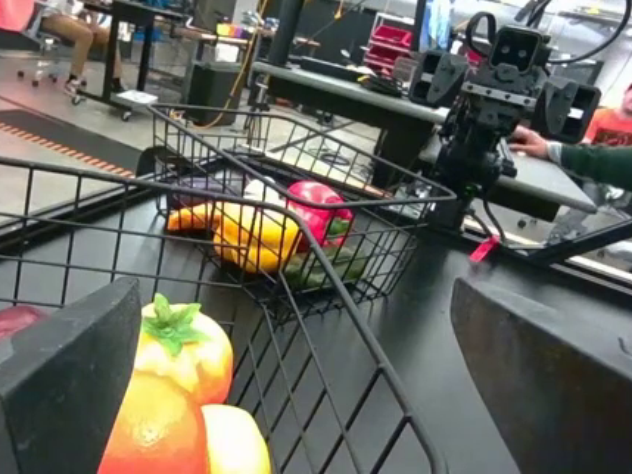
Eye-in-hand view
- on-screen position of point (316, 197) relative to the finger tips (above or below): Above
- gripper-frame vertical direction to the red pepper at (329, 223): Down
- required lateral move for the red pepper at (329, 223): Right
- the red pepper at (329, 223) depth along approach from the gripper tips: 0.344 metres
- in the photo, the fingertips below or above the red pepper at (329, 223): Below
